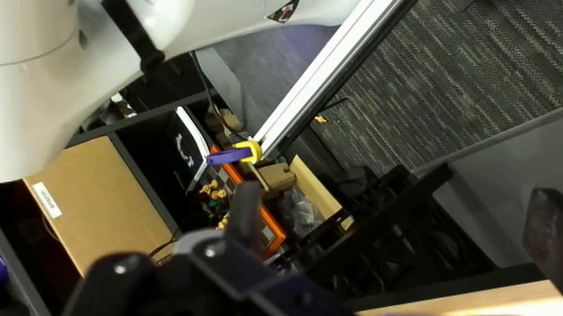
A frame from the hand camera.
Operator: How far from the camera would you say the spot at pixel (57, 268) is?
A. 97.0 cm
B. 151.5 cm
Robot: B. 151.5 cm
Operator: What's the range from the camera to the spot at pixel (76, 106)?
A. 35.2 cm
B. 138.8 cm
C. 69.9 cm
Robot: A. 35.2 cm
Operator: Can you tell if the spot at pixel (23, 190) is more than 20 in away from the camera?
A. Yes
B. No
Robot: A. Yes
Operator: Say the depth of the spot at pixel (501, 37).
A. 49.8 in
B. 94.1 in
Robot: A. 49.8 in
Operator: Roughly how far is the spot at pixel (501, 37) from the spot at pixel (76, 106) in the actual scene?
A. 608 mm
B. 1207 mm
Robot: B. 1207 mm
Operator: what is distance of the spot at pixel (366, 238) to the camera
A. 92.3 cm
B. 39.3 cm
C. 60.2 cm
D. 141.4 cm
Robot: D. 141.4 cm
